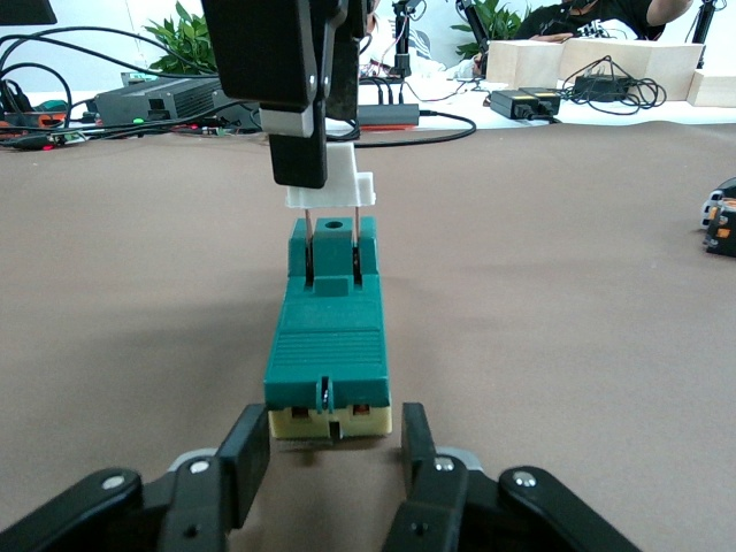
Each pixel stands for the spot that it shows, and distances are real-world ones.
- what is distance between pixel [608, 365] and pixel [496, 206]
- ~194 millimetres
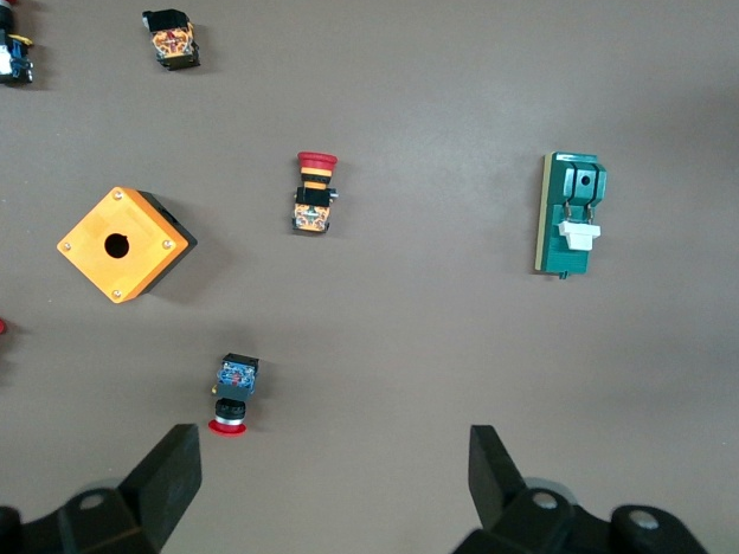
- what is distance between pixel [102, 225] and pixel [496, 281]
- ~379 millimetres
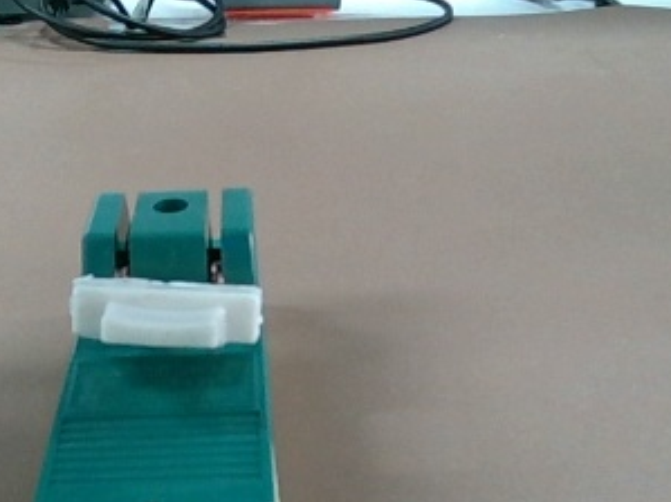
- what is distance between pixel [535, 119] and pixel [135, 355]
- ~295 millimetres
